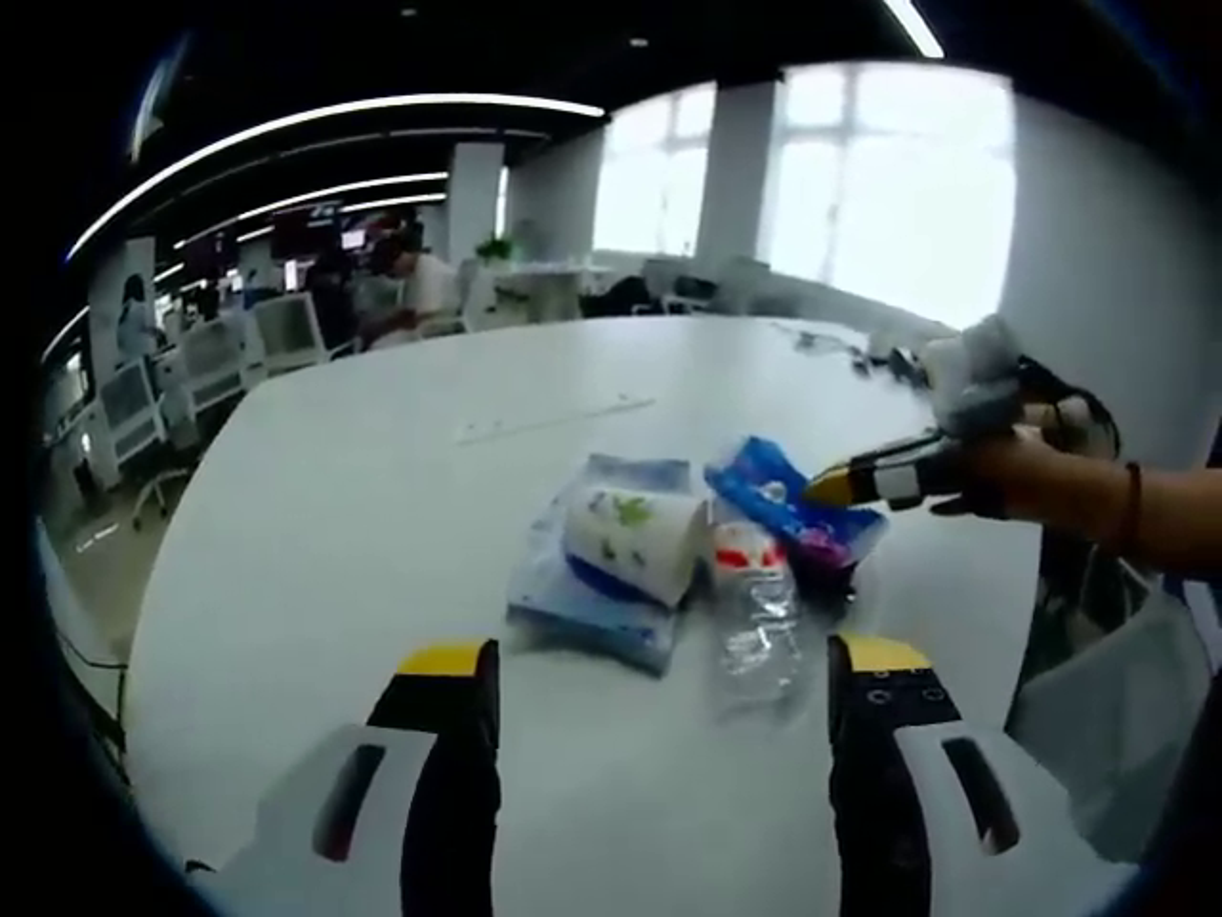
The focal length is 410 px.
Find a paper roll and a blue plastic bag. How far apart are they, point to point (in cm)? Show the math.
Paper roll: at (638, 535), depth ≈ 24.4 cm
Blue plastic bag: at (829, 535), depth ≈ 26.1 cm
Offset across the image ≈ 13.2 cm
Depth offset = 26.1 − 24.4 = 1.7 cm
Straight-line distance = √(offset across the image² + depth offset²) = √(13.2² + 1.7²) = 13.3 cm
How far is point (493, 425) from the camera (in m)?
0.490
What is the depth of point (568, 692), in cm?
20.9
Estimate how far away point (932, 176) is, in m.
1.440
